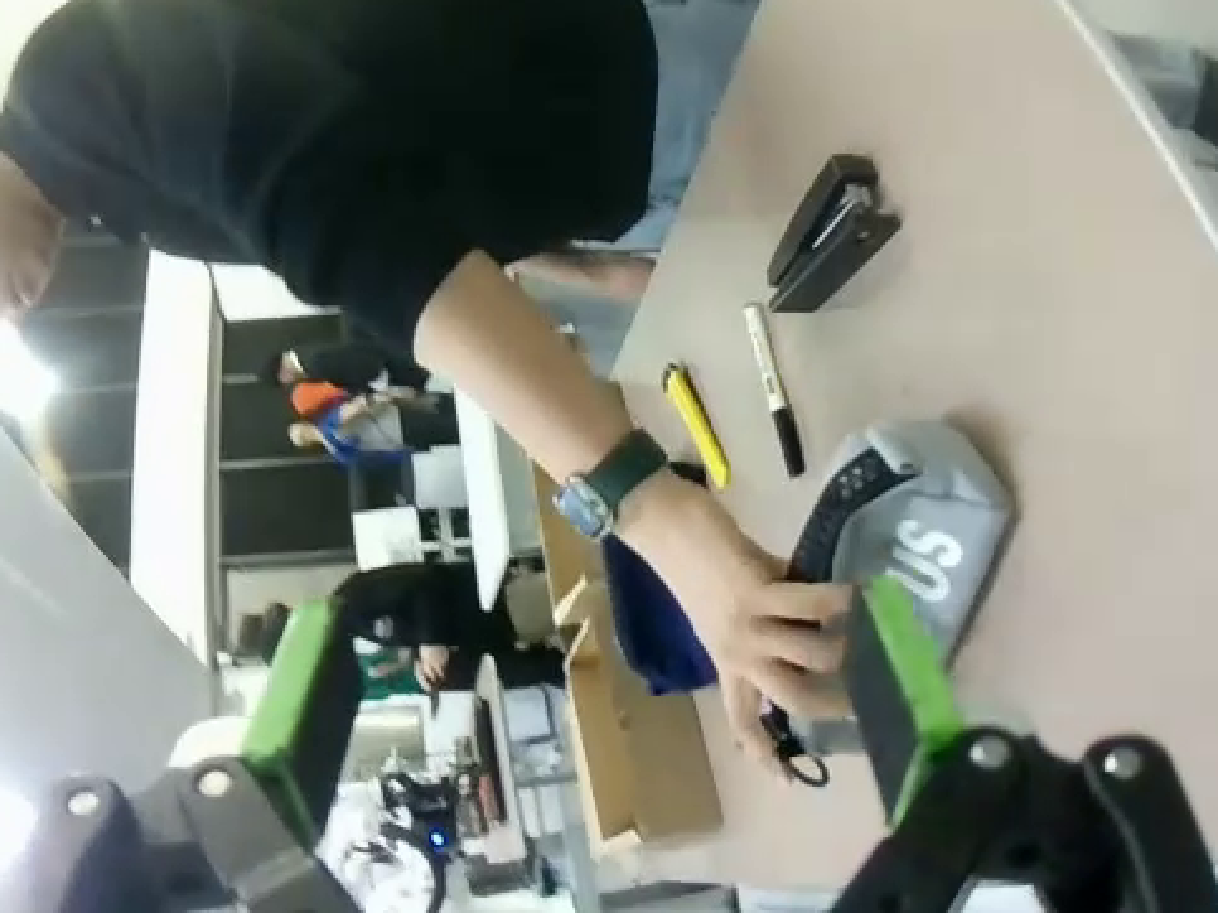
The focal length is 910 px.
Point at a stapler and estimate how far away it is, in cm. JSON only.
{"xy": [838, 228], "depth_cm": 51.0}
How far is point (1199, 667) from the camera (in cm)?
28.2
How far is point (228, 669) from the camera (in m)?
5.41
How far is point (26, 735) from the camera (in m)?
2.72
